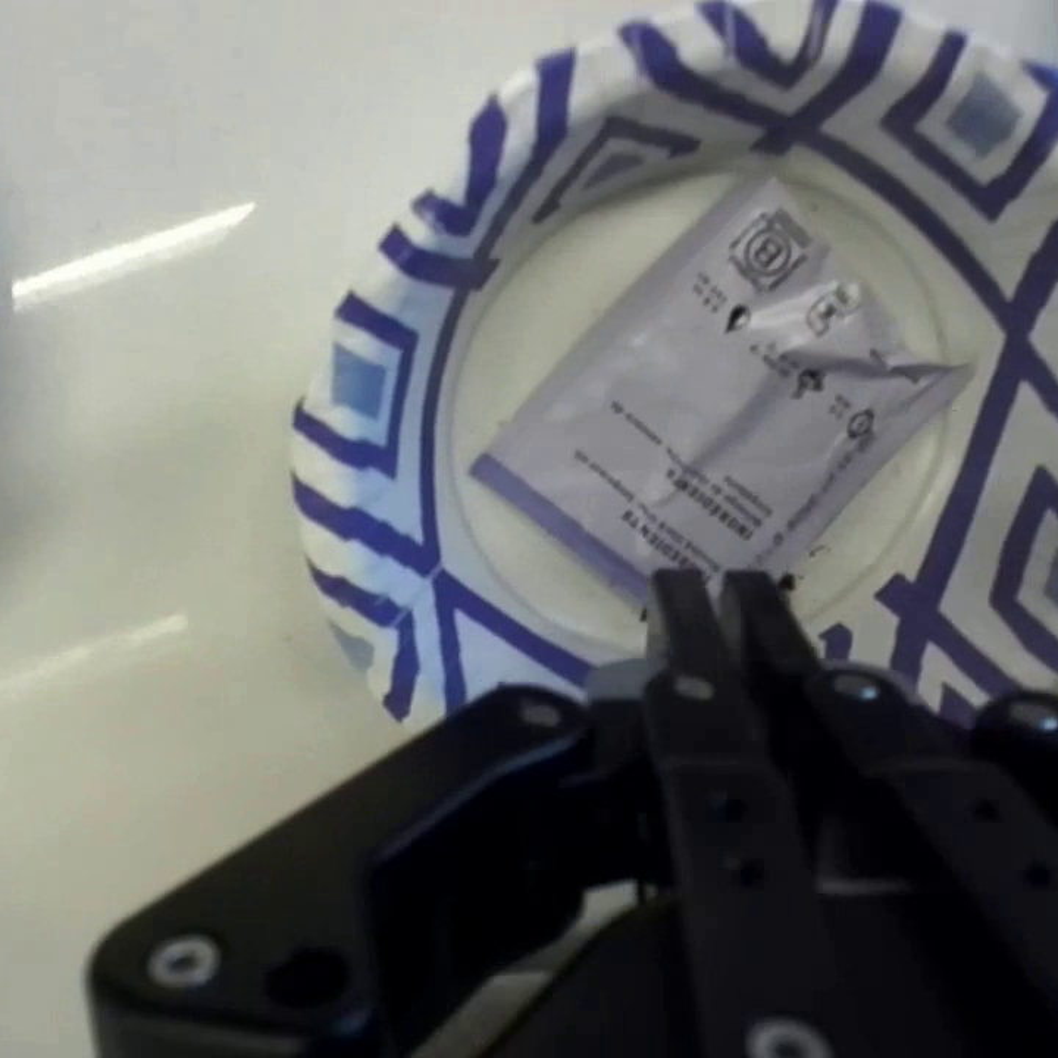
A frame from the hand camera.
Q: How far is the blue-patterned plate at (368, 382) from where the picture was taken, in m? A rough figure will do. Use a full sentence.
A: The depth of the blue-patterned plate at (368, 382) is 0.17 m.
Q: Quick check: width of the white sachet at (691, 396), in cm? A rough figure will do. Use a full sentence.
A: To grasp the white sachet at (691, 396), the gripper must open about 7 cm.
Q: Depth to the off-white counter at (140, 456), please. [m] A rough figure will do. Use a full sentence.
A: The estimated depth of the off-white counter at (140, 456) from the camera is 0.21 m.
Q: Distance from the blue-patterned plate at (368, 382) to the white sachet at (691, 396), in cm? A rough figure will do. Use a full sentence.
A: The vector from the white sachet at (691, 396) to the blue-patterned plate at (368, 382) has a length of 6 cm.
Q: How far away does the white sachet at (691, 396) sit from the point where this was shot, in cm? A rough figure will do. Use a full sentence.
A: Relative to the camera, the white sachet at (691, 396) sits at a depth of 20 cm.
